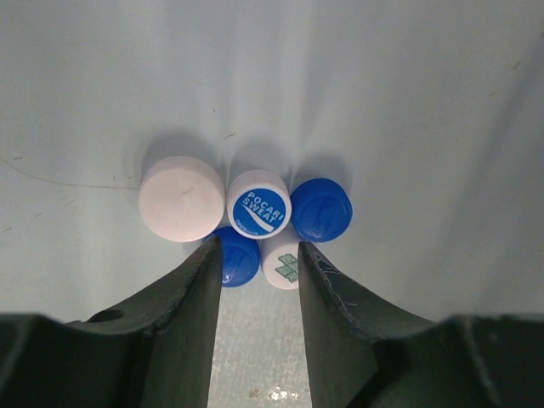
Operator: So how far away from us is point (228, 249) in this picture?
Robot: Looks like 17.8 cm.
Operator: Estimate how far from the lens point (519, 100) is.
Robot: It's roughly 17.4 cm from the lens.
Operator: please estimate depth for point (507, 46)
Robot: Around 16.2 cm.
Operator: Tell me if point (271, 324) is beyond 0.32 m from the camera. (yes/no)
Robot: No.
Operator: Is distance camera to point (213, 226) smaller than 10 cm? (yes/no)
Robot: No.
